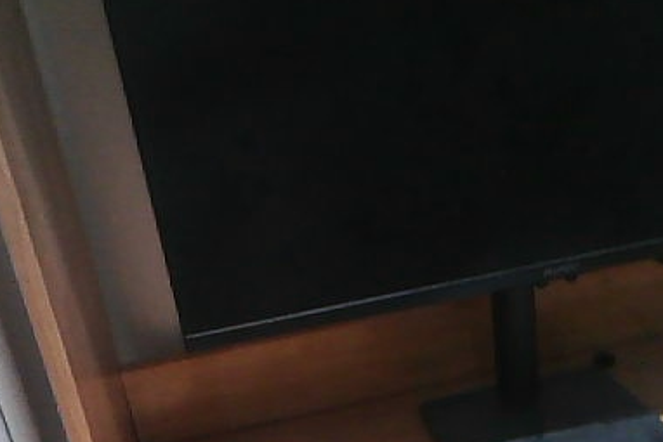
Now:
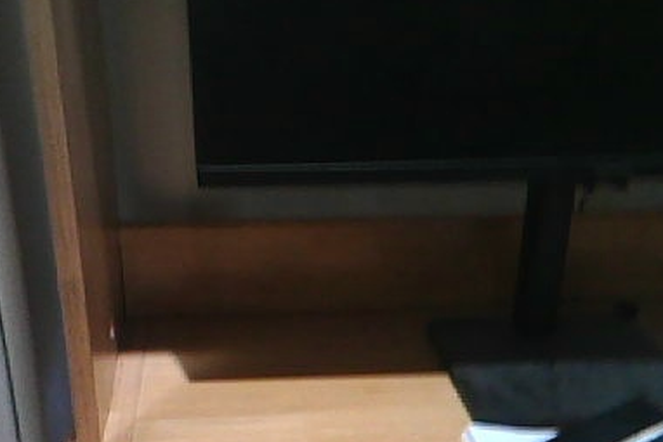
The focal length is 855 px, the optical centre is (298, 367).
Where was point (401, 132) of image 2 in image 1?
[359, 266]
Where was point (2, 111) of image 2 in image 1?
out of view
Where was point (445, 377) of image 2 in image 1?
out of view
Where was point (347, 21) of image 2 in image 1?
[292, 184]
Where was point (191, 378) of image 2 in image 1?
out of view
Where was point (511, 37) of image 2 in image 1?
[441, 168]
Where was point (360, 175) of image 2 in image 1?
[329, 309]
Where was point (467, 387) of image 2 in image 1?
out of view
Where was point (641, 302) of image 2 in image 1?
[617, 346]
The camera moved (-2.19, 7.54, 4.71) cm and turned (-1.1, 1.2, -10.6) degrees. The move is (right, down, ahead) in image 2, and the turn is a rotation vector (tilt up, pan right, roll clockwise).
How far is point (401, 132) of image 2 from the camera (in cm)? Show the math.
Match in image 1: (359, 266)
Lens distortion: small
Without the rotation = (359, 266) rotated by (1.1, -1.2, 10.6) degrees = (360, 261)
Parallax in y = 261 − 132 = 129 px
Pixels from centre = 261 − 367 = -106 px
Depth = (focal length × move down − pixels from centre × move ahead) ÷ parallax = (855 × 7.54 − (-106) × 4.71) ÷ 129 = (6446.7 − (-499.26)) ÷ 129 = 6945.96 ÷ 129 = 53.8 cm
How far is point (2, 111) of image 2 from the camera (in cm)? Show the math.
Match in image 1: out of view, so can't triangulate
Estimated depth ≈ 63.6 cm
